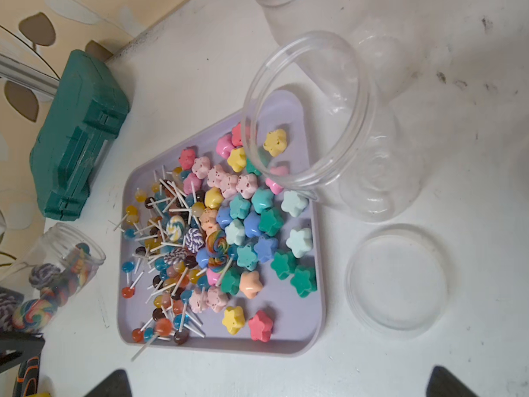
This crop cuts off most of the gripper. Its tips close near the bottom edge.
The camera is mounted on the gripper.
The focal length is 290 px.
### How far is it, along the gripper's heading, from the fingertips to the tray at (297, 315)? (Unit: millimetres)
It's 123 millimetres.

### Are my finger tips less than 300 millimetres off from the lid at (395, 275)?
yep

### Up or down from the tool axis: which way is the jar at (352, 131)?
In the tool frame, the vertical direction toward the jar at (352, 131) is up.

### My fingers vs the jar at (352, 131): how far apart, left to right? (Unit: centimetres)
Just about 3.1 centimetres to the right.

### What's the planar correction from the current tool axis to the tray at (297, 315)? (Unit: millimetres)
In gripper coordinates, pointing the fingers straight at the tray at (297, 315) calls for a shift of 20 millimetres to the right and 86 millimetres down.

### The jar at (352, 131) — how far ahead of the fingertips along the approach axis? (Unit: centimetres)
Roughly 5.7 centimetres ahead of the tips.

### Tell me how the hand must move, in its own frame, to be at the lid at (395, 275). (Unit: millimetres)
The fingertips will meet the lid at (395, 275) after a gripper-frame move of 85 millimetres to the right, 34 millimetres down and 105 millimetres forward.

